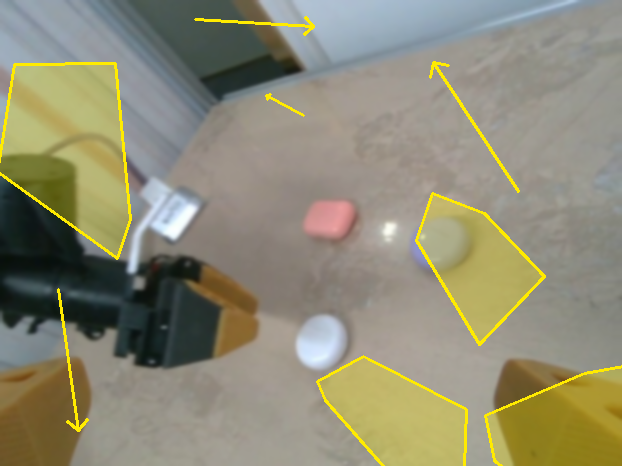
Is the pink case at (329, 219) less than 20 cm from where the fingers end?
No
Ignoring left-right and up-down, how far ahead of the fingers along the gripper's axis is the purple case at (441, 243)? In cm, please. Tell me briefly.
Estimated 23.2 cm.
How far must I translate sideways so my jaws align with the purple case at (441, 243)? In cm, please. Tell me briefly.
Probably 12.3 cm right.
